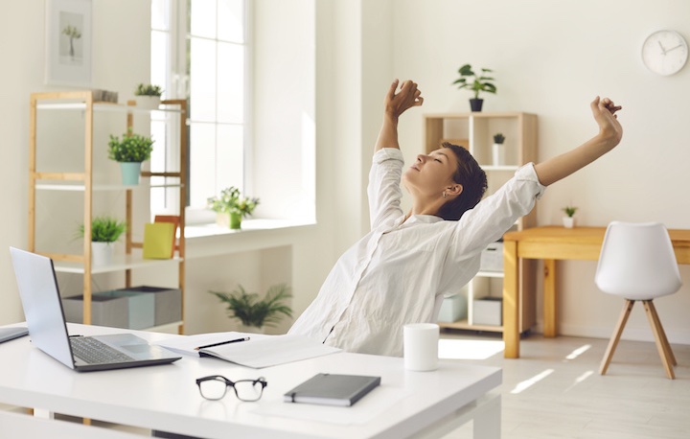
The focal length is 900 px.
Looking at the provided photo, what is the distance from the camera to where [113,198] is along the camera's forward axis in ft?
14.7

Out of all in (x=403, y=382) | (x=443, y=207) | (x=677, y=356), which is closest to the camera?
(x=403, y=382)

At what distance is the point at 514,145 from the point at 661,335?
183 cm

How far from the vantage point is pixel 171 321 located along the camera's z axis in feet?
14.2

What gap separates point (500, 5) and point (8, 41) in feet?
11.5

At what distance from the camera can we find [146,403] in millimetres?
1611

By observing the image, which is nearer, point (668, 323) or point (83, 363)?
point (83, 363)

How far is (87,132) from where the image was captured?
12.3 ft

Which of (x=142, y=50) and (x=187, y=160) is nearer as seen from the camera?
(x=142, y=50)

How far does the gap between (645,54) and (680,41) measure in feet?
0.73

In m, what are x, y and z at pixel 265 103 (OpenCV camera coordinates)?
(-0.55, -0.80, 6.20)

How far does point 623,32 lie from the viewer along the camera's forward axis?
5863 mm

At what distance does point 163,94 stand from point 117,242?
117 cm

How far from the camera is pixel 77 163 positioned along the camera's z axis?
4.25m

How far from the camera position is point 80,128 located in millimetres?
4262

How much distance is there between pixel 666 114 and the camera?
5.74 metres

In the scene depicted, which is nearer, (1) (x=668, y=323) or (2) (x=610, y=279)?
(2) (x=610, y=279)

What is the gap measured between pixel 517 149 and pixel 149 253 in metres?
2.82

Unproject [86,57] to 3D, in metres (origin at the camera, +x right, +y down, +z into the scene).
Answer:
(-1.23, -0.77, 4.26)

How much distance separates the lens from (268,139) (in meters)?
6.18

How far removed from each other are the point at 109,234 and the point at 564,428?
7.05ft

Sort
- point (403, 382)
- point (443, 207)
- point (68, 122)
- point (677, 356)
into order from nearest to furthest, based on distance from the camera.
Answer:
1. point (403, 382)
2. point (443, 207)
3. point (68, 122)
4. point (677, 356)

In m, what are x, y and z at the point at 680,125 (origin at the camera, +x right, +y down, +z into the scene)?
(2.14, -0.60, 5.71)
